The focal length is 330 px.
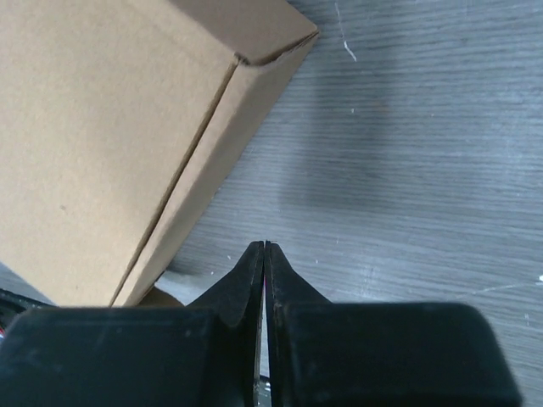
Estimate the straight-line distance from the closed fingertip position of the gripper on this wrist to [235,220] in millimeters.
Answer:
44

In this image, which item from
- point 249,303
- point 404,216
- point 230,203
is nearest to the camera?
point 249,303

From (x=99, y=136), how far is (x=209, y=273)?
0.453 feet

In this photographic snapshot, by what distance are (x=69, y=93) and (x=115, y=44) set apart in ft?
0.086

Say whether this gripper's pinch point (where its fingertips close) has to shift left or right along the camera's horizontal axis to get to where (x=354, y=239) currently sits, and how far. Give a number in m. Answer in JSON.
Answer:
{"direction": "right", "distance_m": 0.045}

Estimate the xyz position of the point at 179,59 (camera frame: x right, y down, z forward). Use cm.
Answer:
(-2.1, -3.6, 8.0)

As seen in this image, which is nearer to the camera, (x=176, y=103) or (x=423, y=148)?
(x=176, y=103)

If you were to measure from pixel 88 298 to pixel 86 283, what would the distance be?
0.012 meters

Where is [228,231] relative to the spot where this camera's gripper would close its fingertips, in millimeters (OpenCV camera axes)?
(-20, -4, 46)

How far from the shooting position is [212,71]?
0.258ft

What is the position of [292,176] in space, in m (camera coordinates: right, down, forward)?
(0.012, -0.015, 0.160)

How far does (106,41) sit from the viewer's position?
0.279 feet

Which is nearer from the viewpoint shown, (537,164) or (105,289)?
(537,164)

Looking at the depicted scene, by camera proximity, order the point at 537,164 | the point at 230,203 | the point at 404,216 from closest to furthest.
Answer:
the point at 537,164 → the point at 404,216 → the point at 230,203

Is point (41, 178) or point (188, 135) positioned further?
point (41, 178)

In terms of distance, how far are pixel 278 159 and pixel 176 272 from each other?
12.7 cm

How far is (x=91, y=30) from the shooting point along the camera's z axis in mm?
85

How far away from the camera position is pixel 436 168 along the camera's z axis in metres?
0.132

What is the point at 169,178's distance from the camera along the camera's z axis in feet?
0.337

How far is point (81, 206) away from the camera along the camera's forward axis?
0.418ft

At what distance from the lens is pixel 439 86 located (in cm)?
11.7

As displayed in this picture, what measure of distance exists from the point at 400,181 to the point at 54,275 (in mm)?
172

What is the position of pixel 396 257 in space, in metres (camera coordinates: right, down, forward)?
(0.063, 0.024, 0.161)

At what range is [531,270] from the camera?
0.139 meters

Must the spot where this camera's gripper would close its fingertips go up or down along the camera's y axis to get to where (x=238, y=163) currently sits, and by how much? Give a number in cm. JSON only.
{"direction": "up", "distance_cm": 4.0}

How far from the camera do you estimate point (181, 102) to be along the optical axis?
86 millimetres

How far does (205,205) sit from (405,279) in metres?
0.109
